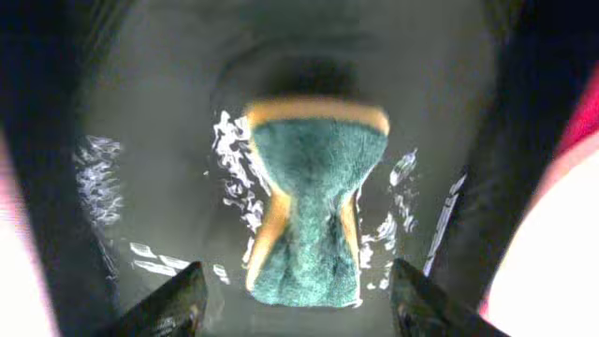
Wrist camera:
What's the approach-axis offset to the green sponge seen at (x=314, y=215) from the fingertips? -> 3.3 cm
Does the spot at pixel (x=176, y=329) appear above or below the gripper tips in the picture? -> below
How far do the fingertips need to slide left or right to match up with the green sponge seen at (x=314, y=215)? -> right by 0.6 cm
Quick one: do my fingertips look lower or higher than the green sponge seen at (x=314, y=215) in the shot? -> lower
